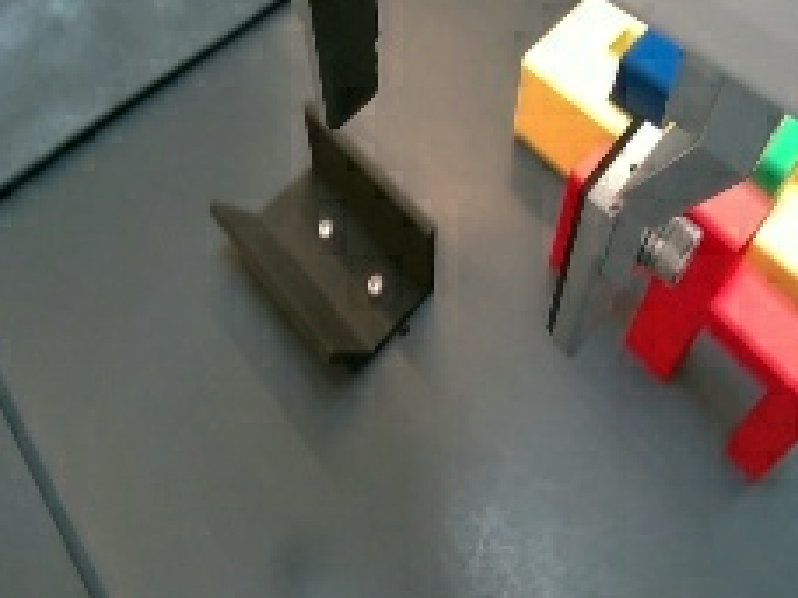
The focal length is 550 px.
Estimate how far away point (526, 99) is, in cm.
39.6
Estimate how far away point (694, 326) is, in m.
0.29
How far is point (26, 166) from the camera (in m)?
0.41
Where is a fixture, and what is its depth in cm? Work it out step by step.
Position in the image: (334, 250)
Endpoints: (285, 193), (404, 321)
Size in pixels = √((404 − 285)² + (321 − 193)²) = 175 px
Physical size ≈ 11.9 cm
Distance from the camera = focal length × physical size / size in pixels = 550 × 11.9 / 175 = 37.4 cm
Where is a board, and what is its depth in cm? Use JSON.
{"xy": [474, 466], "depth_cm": 31.2}
